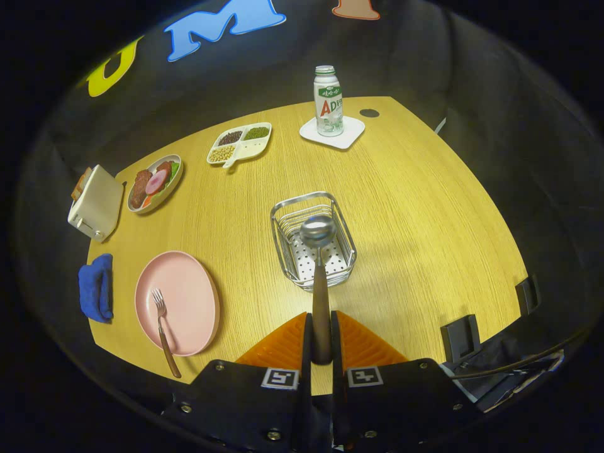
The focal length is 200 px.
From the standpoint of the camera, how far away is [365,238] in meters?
0.290

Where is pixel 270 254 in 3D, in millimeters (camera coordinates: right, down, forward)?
(-48, 48, 304)

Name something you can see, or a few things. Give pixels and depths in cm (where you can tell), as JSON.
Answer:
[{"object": "white toaster", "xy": [95, 203]}, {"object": "white coaster", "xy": [349, 134], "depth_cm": 41.3}, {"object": "fork", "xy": [160, 307], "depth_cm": 27.2}, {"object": "wire cutlery holder", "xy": [306, 262]}, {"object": "bottle", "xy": [328, 100], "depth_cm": 33.1}, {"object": "blue cloth", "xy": [97, 287]}]

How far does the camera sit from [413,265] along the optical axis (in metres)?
0.251

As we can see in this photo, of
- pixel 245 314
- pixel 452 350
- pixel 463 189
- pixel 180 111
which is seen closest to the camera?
pixel 452 350

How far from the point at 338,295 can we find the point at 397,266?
9.4cm

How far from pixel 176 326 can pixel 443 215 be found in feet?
1.673

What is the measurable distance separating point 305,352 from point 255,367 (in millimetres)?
32

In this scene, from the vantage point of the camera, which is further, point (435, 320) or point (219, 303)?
point (219, 303)

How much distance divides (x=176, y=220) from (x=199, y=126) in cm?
41.7

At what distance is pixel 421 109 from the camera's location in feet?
1.613

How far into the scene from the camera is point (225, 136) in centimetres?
49.8

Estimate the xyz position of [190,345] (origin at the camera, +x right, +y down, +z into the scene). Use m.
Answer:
(-0.187, 0.213, 0.231)

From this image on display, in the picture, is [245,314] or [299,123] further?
[299,123]

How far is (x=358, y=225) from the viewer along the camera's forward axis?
0.304 meters

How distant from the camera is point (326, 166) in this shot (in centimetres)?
38.3

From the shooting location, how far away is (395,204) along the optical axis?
31.3 centimetres

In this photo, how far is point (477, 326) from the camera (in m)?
0.158
